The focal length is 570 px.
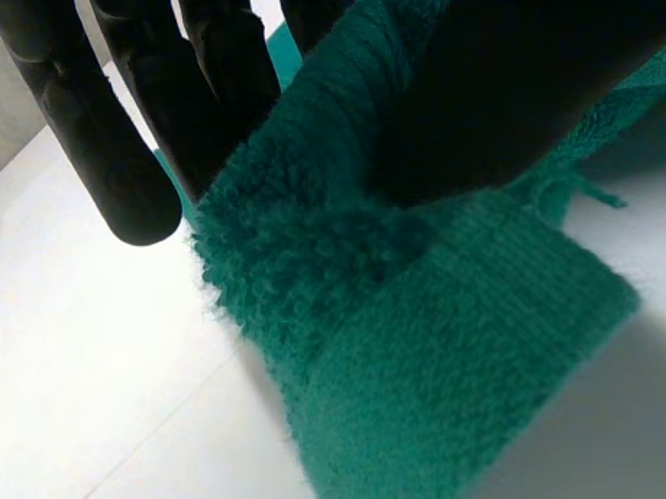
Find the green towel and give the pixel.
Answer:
(409, 318)

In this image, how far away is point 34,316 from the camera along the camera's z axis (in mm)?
397

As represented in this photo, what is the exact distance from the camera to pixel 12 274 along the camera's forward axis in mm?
454

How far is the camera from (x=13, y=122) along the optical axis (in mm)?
621

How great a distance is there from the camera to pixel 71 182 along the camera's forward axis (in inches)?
19.55

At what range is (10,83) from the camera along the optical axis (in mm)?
601
